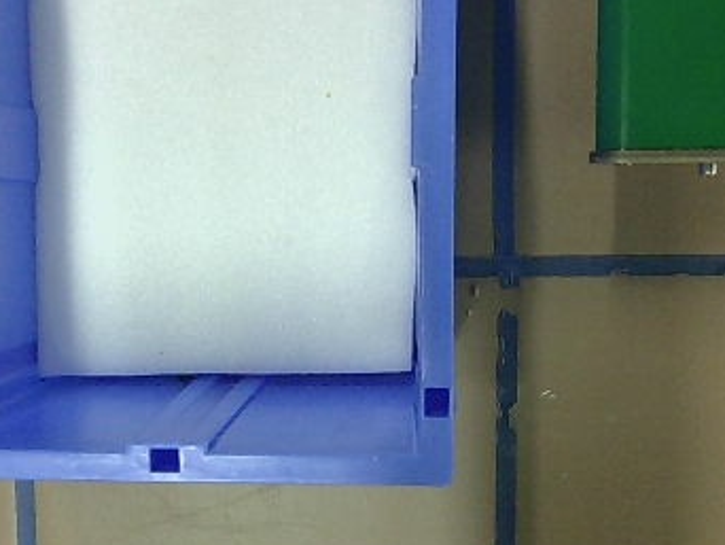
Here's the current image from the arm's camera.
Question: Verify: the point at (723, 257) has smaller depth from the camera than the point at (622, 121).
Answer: No

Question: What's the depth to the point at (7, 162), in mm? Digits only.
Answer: 412

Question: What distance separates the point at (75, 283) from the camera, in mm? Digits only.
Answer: 441

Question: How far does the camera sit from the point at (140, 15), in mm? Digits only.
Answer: 434

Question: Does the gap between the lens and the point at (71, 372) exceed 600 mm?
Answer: No

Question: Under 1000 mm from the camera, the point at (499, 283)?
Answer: Yes

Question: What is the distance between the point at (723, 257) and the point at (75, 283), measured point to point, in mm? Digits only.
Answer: 297

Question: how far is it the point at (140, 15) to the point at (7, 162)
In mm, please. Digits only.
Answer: 87

